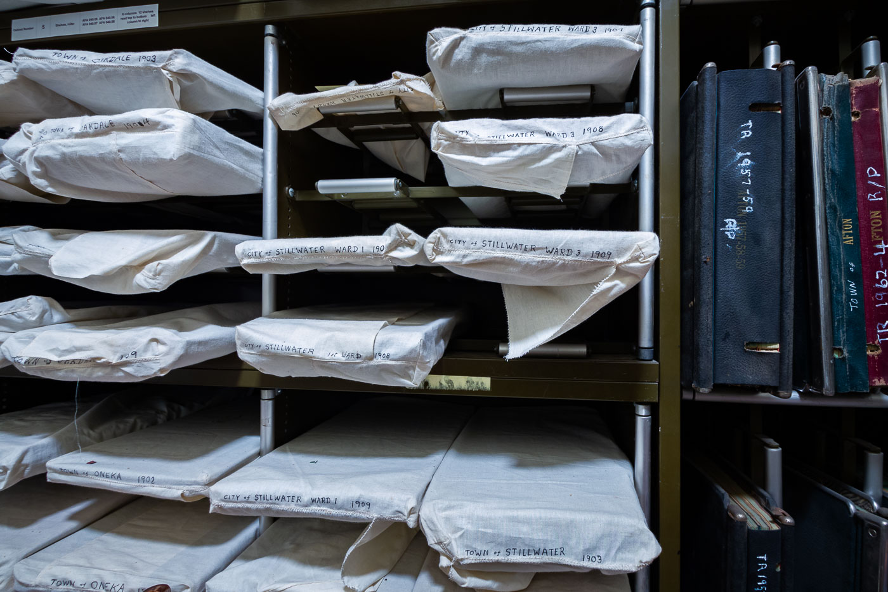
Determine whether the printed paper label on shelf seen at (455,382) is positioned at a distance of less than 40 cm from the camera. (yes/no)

no

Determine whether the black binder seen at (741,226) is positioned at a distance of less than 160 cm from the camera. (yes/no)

yes

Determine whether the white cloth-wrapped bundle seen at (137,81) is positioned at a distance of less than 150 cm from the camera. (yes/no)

yes

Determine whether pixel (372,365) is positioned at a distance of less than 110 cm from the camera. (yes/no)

yes

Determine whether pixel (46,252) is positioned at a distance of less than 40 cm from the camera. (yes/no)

no

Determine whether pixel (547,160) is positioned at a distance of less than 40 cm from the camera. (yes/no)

no

